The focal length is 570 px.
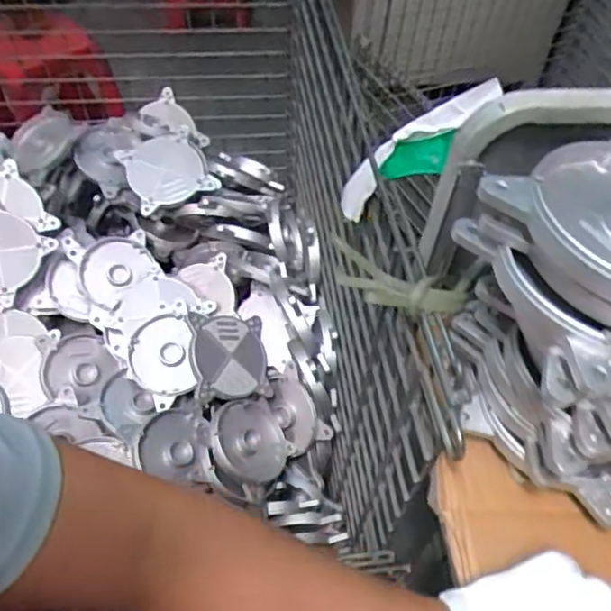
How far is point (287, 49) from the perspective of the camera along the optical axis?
1.14 meters

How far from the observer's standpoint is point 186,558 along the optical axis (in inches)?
13.34

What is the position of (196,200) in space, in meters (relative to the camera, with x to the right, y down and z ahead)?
(-0.192, -0.184, 1.003)

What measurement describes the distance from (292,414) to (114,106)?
74.2 cm

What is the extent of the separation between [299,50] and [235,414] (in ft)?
2.30

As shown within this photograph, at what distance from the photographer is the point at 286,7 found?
1.07 m

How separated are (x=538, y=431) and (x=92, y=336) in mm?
796

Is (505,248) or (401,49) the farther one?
(401,49)

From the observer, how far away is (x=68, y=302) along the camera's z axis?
100.8 cm

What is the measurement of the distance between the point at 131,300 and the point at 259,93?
20.94 inches

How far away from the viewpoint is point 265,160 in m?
1.35

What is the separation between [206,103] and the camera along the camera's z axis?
1218 millimetres

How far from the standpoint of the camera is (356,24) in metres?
1.71

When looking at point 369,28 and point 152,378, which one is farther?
point 369,28

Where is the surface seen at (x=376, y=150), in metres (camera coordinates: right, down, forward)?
(0.074, -0.163, 0.599)

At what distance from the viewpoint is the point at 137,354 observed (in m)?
0.93

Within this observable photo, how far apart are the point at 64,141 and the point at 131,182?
13.3cm

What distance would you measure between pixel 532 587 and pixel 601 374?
6.51 inches

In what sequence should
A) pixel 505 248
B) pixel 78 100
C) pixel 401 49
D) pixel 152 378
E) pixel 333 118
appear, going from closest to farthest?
pixel 505 248 < pixel 333 118 < pixel 152 378 < pixel 78 100 < pixel 401 49

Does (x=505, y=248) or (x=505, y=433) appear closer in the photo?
(x=505, y=248)

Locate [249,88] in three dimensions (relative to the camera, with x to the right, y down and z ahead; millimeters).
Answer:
(-119, -459, 1208)

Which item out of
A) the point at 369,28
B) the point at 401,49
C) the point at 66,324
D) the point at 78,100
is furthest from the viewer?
the point at 401,49

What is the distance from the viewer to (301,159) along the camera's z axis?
122.3cm
